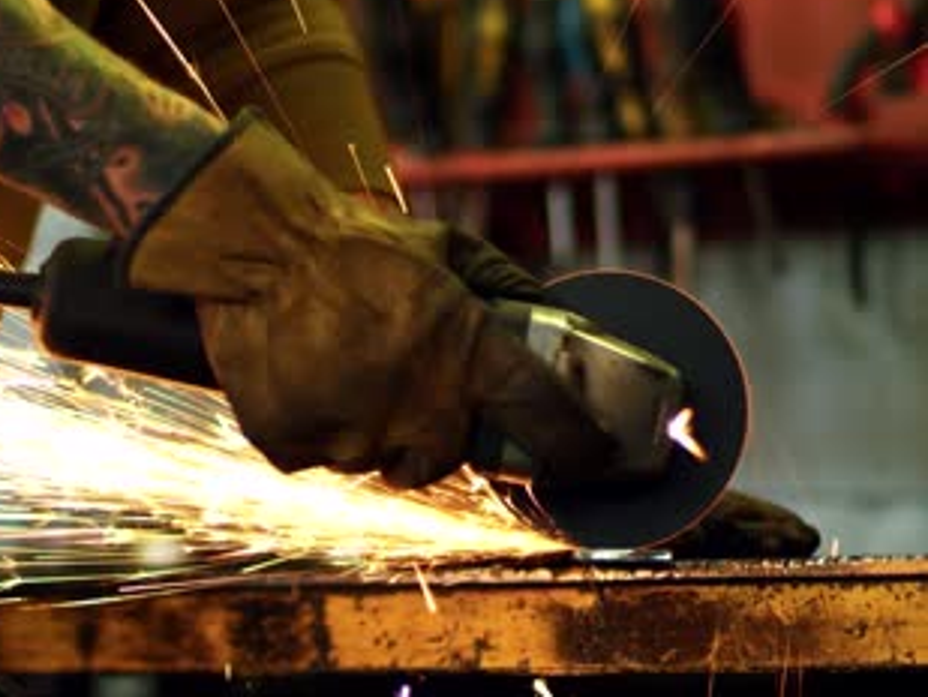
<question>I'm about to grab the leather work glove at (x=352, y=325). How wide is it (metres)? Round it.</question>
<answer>0.12</answer>
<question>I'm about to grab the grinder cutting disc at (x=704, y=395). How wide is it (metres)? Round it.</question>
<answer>0.12</answer>
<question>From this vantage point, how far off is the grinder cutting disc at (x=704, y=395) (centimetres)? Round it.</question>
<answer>157</answer>
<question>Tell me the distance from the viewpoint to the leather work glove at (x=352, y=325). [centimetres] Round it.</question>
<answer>144</answer>
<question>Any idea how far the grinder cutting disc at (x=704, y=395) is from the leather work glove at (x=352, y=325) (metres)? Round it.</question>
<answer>0.22</answer>
